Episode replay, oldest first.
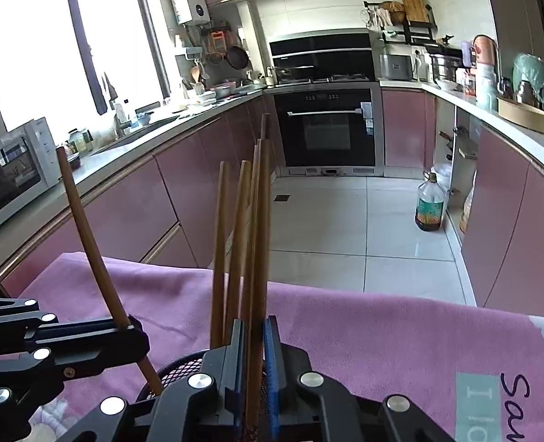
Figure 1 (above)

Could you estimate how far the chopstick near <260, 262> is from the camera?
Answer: 12.0 centimetres
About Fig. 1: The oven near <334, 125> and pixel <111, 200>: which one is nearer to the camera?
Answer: pixel <111, 200>
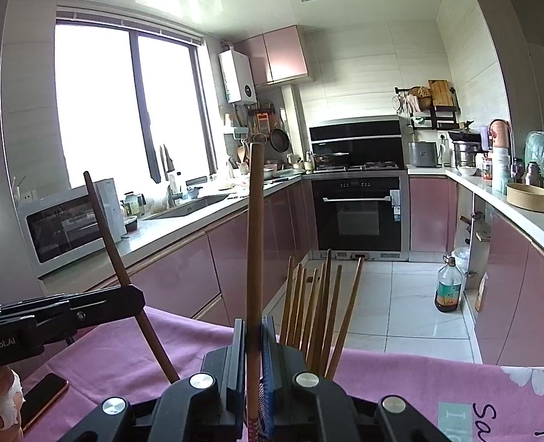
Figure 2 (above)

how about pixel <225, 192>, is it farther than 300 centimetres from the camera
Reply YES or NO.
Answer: NO
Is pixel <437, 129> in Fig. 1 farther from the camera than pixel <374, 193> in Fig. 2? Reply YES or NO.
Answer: NO
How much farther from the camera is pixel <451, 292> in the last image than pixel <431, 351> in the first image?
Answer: 121.4 centimetres
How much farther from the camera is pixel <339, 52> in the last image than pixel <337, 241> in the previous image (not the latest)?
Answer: 83.9 centimetres
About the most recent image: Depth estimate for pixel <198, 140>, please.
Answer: 227.2 centimetres
